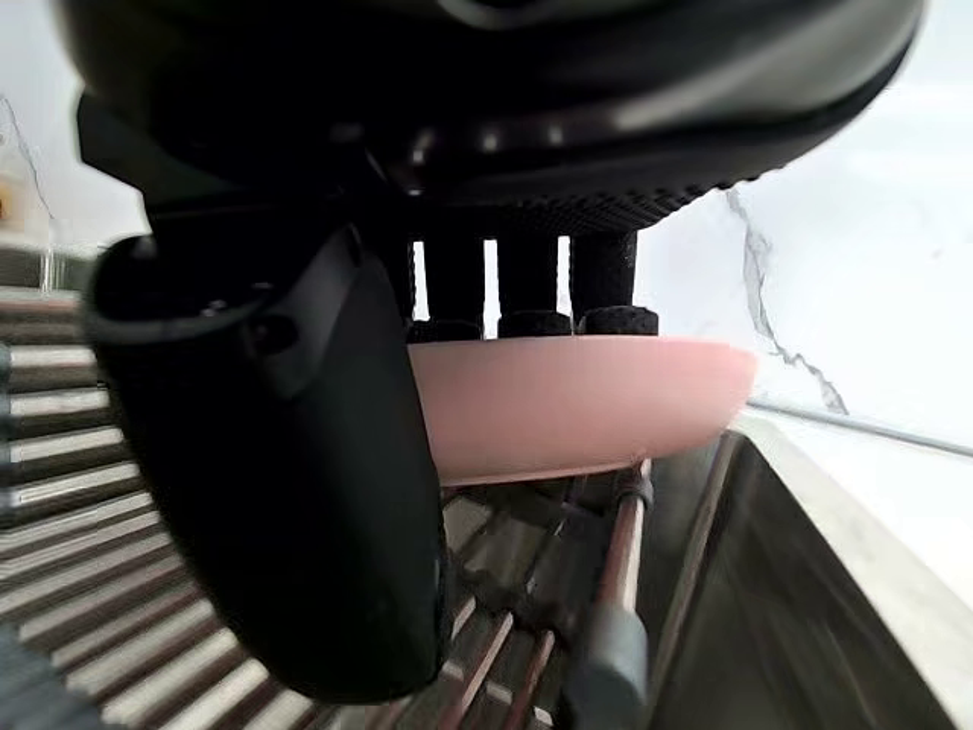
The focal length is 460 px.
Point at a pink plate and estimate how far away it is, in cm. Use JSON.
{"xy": [532, 406], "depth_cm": 8.3}
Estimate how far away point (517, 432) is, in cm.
8.4
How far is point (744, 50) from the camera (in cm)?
4.6
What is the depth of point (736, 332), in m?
0.366
